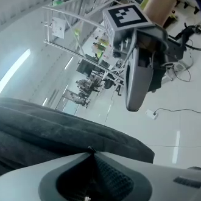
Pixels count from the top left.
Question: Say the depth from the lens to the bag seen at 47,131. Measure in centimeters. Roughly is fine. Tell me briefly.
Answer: The depth of the bag seen at 47,131 is 10 centimeters.

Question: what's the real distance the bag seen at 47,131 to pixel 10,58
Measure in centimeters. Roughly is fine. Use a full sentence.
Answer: The 3D distance between the bag seen at 47,131 and pixel 10,58 comes to 256 centimeters.

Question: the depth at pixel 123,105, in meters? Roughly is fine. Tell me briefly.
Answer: The z-distance from the camera to pixel 123,105 is 2.27 meters.

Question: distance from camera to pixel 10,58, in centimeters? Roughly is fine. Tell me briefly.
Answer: In camera coordinates, pixel 10,58 has a depth of 143 centimeters.

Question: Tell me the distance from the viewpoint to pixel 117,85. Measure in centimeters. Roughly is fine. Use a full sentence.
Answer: Relative to the camera, pixel 117,85 sits at a depth of 272 centimeters.

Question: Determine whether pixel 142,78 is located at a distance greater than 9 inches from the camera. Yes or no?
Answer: No.

